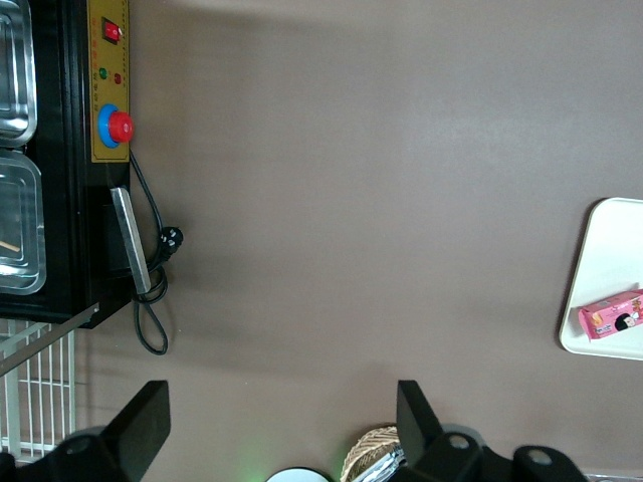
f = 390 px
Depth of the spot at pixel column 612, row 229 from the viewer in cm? 59.6 cm
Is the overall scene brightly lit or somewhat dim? Somewhat dim
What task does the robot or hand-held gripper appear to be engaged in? Possibly handling objects on a tabletop
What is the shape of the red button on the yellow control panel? The red button is round.
